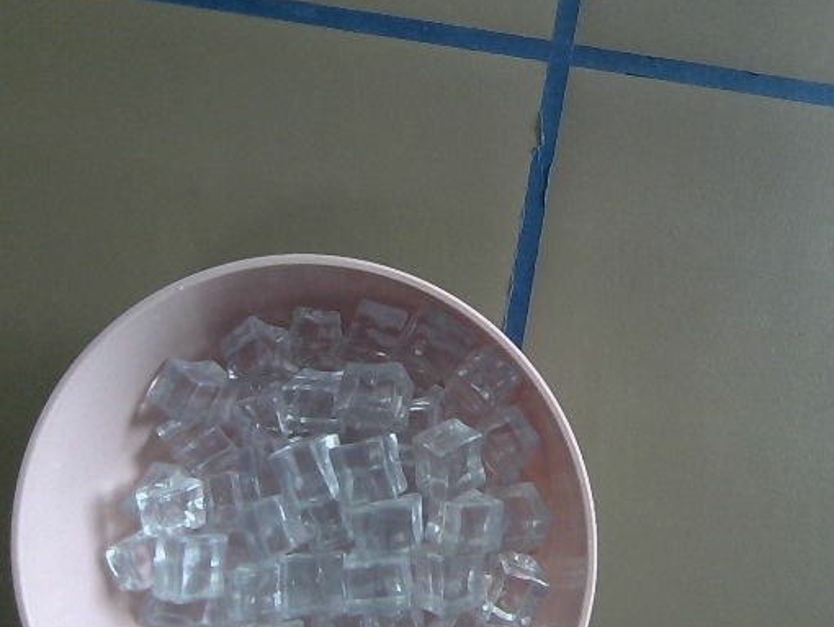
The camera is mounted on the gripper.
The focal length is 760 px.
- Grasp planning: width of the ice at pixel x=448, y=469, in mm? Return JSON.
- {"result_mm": 26}
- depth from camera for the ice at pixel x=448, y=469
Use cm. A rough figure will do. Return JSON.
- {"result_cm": 29}
